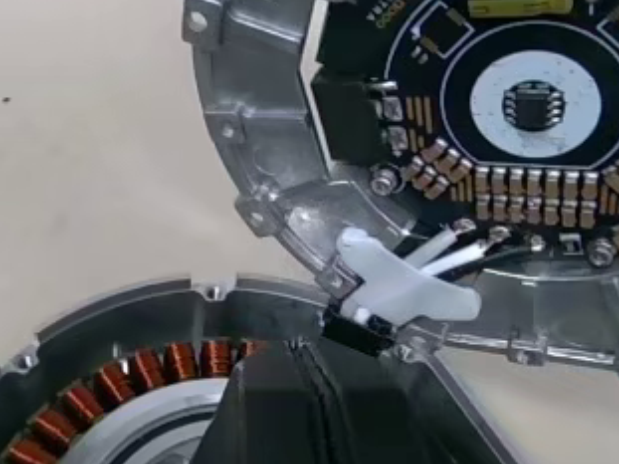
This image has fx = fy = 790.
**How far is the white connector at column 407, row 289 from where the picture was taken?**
12.7 cm

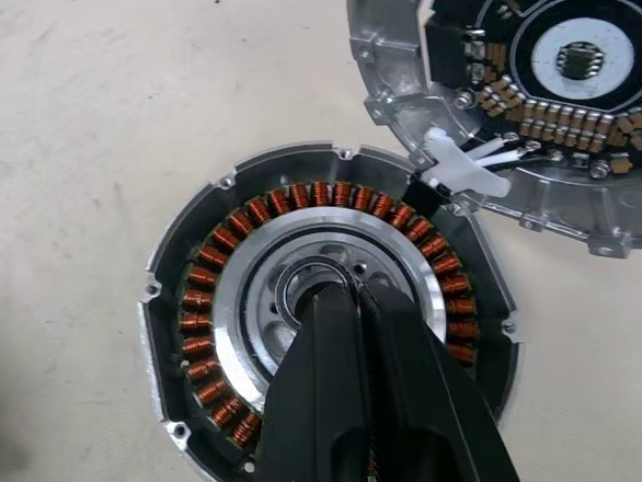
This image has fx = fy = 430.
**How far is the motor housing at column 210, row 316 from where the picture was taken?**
11.1 cm

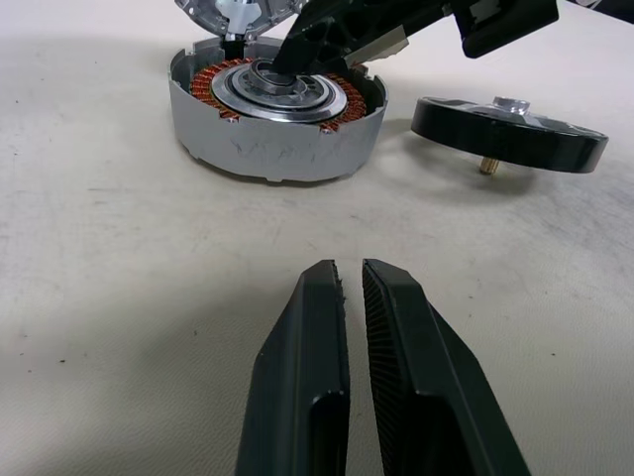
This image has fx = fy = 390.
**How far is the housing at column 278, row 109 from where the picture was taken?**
15.6 cm

